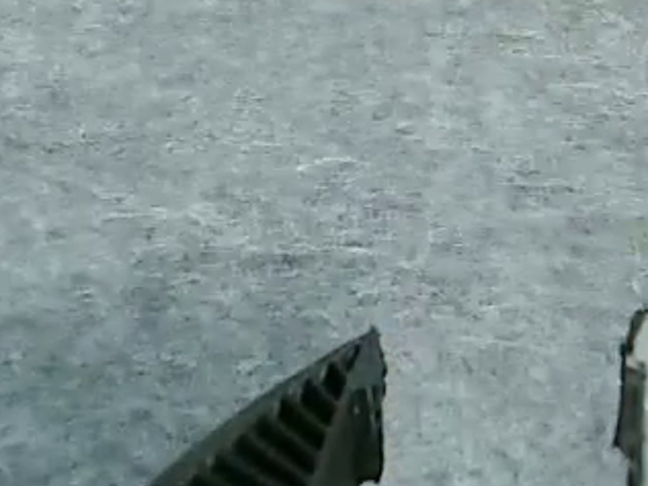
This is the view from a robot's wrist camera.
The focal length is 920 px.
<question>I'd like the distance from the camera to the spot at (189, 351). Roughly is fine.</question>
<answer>about 0.19 m</answer>
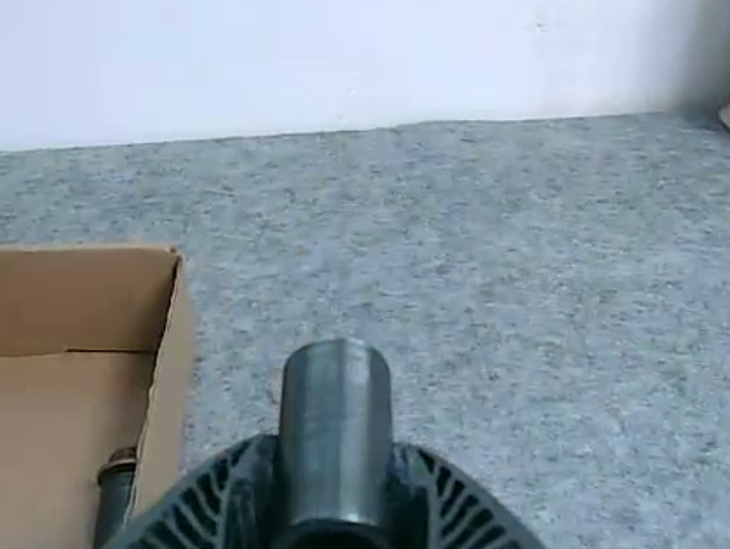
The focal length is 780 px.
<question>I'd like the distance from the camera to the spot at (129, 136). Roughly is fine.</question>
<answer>about 0.46 m</answer>
